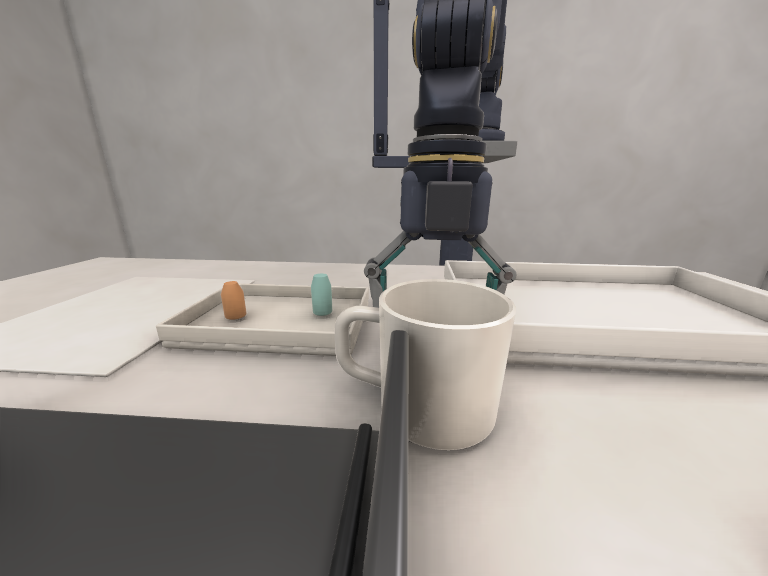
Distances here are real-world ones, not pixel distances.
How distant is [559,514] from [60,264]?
9.072 ft

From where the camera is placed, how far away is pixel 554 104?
188.2cm

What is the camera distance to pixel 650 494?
6.85 inches

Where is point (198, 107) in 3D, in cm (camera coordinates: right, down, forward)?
(-122.3, -119.0, 203.7)

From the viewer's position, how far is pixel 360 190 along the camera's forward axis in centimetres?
212.9

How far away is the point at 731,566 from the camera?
0.141 meters

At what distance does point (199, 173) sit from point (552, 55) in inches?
93.60

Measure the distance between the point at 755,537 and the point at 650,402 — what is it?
104 mm

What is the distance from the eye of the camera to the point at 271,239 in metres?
2.289

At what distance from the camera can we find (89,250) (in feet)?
6.897

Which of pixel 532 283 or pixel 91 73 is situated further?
pixel 91 73

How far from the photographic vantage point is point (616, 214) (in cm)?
205.6

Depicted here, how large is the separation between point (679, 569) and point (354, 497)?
0.151 m

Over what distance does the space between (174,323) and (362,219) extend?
6.343ft

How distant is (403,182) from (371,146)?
1.982 metres

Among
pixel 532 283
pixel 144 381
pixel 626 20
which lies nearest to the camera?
pixel 144 381

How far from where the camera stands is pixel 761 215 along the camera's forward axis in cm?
199.3

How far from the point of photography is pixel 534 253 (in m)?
2.178

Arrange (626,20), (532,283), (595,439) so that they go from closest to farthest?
1. (595,439)
2. (532,283)
3. (626,20)

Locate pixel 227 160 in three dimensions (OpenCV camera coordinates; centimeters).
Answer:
(-108.0, -88.0, 213.1)

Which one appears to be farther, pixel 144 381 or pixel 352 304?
pixel 352 304

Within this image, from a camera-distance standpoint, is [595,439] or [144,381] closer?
[595,439]

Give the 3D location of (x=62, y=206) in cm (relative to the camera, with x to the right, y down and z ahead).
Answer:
(-200.8, -50.9, 193.0)
